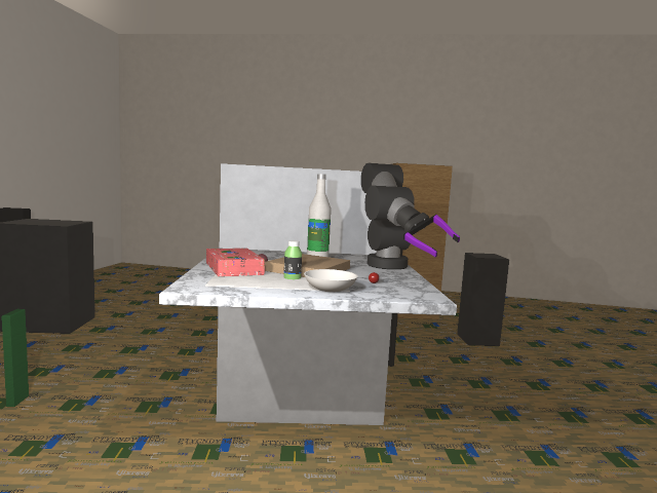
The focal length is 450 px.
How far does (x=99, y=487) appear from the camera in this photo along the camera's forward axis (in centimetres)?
151.5

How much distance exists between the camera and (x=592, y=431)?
203.6 cm

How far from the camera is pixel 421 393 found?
7.610 ft

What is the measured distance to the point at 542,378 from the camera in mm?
2591

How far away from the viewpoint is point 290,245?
4.166ft

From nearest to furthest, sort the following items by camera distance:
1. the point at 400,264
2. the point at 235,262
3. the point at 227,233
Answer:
the point at 235,262
the point at 400,264
the point at 227,233

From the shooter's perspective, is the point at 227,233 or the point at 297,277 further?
the point at 227,233

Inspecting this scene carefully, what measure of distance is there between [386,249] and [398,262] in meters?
0.062

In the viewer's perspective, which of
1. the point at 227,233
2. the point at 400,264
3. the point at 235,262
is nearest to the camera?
the point at 235,262

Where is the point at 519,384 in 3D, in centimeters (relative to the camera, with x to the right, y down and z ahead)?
(105.7, 76.2, 249.3)

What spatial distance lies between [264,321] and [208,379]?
0.685m

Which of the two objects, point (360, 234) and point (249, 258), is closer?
point (249, 258)

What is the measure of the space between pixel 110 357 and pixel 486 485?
204.3 cm

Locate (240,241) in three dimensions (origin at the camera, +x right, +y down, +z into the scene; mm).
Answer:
(-359, -19, 1849)

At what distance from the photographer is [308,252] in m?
1.556

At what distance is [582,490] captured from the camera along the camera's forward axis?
1630mm

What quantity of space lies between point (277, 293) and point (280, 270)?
22.6 cm

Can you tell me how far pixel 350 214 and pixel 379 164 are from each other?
1.087 ft

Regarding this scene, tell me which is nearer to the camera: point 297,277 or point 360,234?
point 297,277

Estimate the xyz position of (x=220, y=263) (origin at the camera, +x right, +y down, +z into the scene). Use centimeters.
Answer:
(-30.0, 4.7, 125.2)

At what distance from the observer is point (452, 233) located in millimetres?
1271

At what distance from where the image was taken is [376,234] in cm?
152.3

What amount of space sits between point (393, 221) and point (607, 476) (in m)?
1.339
